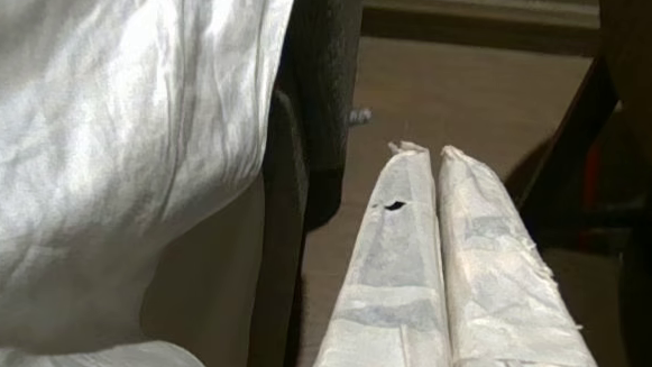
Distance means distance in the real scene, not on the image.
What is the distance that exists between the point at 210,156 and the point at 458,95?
26.28 inches

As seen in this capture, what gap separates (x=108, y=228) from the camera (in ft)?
0.59

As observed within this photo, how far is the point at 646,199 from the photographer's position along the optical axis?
30.60 inches

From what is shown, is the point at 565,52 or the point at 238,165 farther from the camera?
the point at 565,52

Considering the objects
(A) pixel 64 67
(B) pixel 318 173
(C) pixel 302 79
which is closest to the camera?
(A) pixel 64 67

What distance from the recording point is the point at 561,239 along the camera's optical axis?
77.2 cm

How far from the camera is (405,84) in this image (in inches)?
33.71

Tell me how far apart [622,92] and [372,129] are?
1.667 feet

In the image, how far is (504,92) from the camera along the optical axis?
0.84 metres

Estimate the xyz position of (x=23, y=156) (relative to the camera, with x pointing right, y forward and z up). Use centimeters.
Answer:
(-6.6, 16.4, 0.6)

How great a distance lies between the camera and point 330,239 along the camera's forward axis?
795mm

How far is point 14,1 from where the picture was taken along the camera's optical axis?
16.9 centimetres

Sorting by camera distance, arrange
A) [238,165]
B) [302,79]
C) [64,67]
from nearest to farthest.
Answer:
[64,67] → [238,165] → [302,79]

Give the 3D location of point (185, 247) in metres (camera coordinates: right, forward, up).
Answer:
(-0.056, 0.296, -0.026)

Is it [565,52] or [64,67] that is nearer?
[64,67]

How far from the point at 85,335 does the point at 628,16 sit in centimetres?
26.6

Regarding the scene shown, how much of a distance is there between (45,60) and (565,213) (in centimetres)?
66.7

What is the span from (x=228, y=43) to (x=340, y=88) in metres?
0.38

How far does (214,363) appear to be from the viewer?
0.33m

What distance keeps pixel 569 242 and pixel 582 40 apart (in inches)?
9.41

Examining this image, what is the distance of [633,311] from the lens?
0.74 meters

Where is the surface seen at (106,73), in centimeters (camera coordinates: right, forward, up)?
(-5.5, 18.8, 2.8)

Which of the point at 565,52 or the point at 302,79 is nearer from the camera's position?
the point at 302,79
